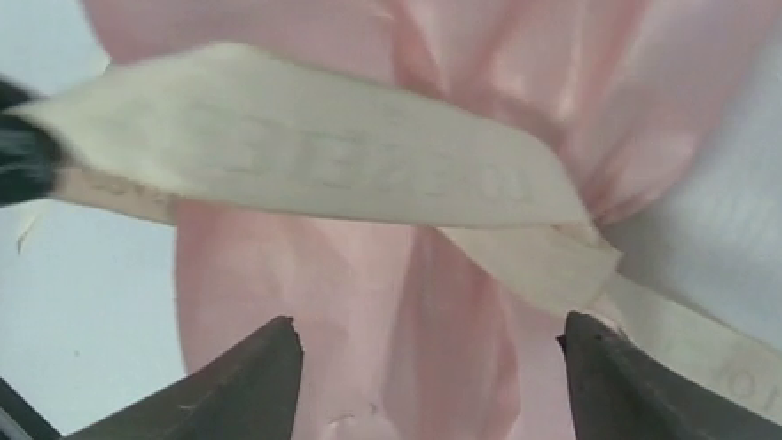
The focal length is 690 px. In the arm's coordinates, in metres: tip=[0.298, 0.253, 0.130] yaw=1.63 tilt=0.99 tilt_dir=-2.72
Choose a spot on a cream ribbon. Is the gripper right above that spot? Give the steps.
Cream ribbon: at (233, 125)
Where the gripper would land: (601, 292)
Offset right in the picture ≈ -0.009 m
Offset up in the picture ≈ 0.036 m
Picture right, in the arm's axes = (cos(yaw), sin(yaw)) = (cos(1.63), sin(1.63)) = (-0.059, 0.998)
Picture up, in the arm's axes = (-sin(yaw), cos(yaw)) = (-0.998, -0.059)
Move = offset right × picture right + offset up × picture up = -0.009 × (-0.059, 0.998) + 0.036 × (-0.998, -0.059) = (-0.035, -0.011) m
Target = tip + move = (0.298, 0.253) + (-0.035, -0.011) = (0.263, 0.242) m
Length of the move = √((-0.035)² + (-0.011)²) = 0.037 m
Lined up (within 0.02 m)? 0.037 ≥ 0.02, so no
